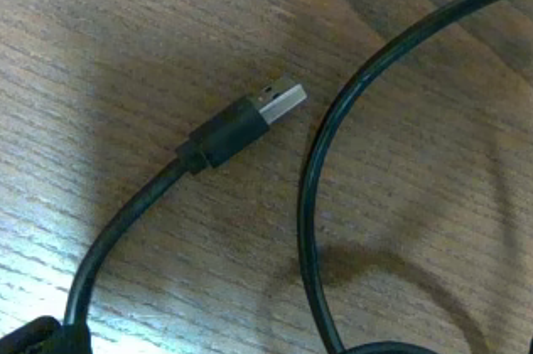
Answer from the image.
Please work out how wide the small USB plug at (226,134) is.

1.1 centimeters

Estimate the physical length of the small USB plug at (226,134) from the picture.

3.7 centimeters

